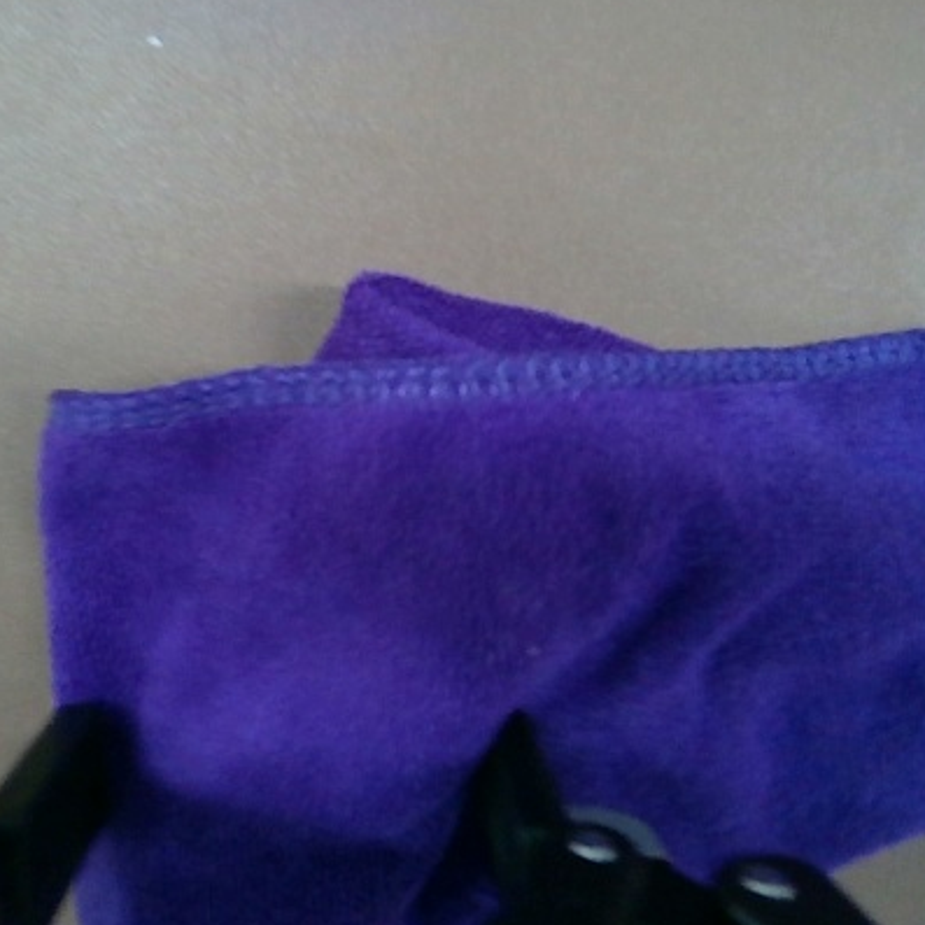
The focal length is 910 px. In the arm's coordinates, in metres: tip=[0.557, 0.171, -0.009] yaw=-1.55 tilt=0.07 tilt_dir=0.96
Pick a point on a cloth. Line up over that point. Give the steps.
Cloth: at (777, 585)
Spot straight below the gripper: (296, 748)
Offset right in the image ≈ 0.078 m
Offset up in the image ≈ 0.035 m
Image right, in the arm's axes = (cos(yaw), sin(yaw)) = (cos(-1.55), sin(-1.55)) = (0.021, -1.000)
Image up, in the arm's axes = (-sin(yaw), cos(yaw)) = (1.000, 0.021)
Move = offset right * image right + offset up * image up = 0.078 * (0.021, -1.000) + 0.035 * (1.000, 0.021) = (0.037, -0.077) m
New position = tip + move = (0.557, 0.171) + (0.037, -0.077) = (0.594, 0.094) m
Distance to move = sqrt(0.037^2 + (-0.077)^2) = 0.085 m
Already lined up (within 0.02 m)? 0.085 >= 0.02, so no
